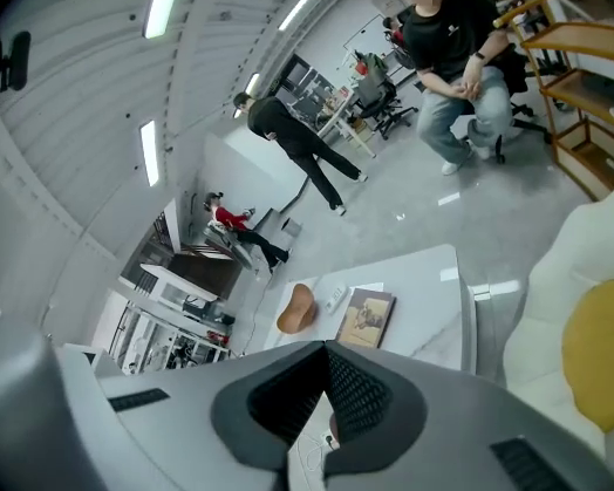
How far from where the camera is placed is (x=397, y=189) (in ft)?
4.67

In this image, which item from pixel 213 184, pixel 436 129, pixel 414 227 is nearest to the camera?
pixel 436 129

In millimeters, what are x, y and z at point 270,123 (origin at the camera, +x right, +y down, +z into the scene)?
(-383, -1207, 1562)

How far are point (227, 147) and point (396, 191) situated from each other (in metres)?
3.88

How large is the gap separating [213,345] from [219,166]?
4034 mm

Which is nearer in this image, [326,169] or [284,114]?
[284,114]

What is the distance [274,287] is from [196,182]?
4153 millimetres

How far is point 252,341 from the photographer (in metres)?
2.30

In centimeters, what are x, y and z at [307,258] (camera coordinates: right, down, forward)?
(0.5, 16.2, 222.4)

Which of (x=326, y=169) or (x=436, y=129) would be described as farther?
(x=326, y=169)

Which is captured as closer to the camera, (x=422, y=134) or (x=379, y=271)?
(x=379, y=271)

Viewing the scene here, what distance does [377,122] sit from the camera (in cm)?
240.7

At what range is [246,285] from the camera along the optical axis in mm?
3727

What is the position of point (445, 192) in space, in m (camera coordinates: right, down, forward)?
(0.929, -0.367, 0.965)

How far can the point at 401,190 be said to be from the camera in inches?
54.35

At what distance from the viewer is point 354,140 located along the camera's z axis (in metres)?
2.80

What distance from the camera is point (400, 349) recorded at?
374 millimetres

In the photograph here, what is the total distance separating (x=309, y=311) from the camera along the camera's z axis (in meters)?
0.68

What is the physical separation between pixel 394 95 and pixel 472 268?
2371 millimetres

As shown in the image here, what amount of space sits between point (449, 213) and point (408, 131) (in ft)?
5.04

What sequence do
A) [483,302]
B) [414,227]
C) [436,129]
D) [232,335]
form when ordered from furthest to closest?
[232,335] → [414,227] → [436,129] → [483,302]

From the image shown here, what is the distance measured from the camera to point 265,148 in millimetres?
4186

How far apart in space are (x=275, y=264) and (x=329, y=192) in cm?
153.8
